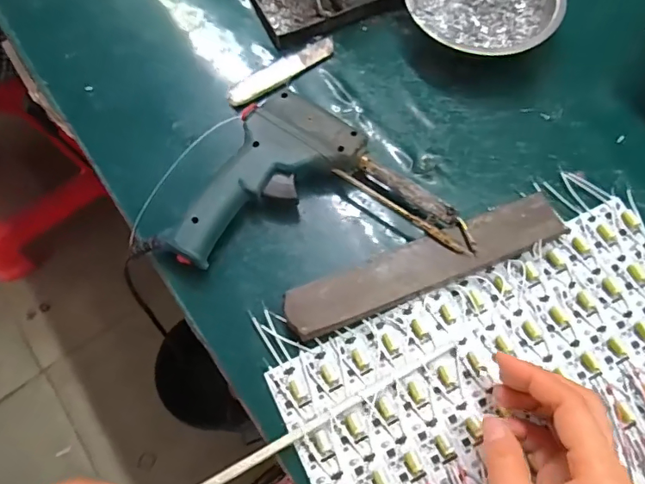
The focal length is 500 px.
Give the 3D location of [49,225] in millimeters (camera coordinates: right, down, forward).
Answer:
(-558, -34, 1044)

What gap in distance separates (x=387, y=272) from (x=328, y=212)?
0.069 metres

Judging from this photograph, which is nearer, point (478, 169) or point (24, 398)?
point (478, 169)

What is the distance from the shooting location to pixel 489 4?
43.8 cm

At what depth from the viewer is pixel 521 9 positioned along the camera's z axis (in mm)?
431

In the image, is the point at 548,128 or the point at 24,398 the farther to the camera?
the point at 24,398

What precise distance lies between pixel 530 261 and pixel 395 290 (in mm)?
100

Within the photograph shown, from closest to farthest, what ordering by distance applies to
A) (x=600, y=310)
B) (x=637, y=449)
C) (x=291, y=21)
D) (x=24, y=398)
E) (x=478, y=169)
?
(x=637, y=449) → (x=600, y=310) → (x=478, y=169) → (x=291, y=21) → (x=24, y=398)

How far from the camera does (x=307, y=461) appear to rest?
30.7cm

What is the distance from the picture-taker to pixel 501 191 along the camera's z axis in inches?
14.81

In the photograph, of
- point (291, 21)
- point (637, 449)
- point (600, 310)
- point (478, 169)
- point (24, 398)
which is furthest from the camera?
point (24, 398)

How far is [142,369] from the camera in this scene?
107.2 centimetres

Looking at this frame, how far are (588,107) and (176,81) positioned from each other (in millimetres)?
344

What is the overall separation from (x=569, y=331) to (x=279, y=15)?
13.62 inches

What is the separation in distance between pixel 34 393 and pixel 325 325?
96.5 cm

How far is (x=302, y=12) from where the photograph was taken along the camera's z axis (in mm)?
440

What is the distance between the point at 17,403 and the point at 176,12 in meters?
0.939

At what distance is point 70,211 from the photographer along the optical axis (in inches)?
40.71

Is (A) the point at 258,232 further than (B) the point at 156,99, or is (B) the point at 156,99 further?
(B) the point at 156,99

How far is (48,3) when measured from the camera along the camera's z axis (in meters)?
0.452

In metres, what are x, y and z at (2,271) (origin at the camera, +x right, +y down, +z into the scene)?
(-0.663, 0.062, 1.060)

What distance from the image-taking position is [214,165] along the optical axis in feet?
1.318

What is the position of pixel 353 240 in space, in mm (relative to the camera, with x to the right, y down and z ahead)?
(23, -1, 369)
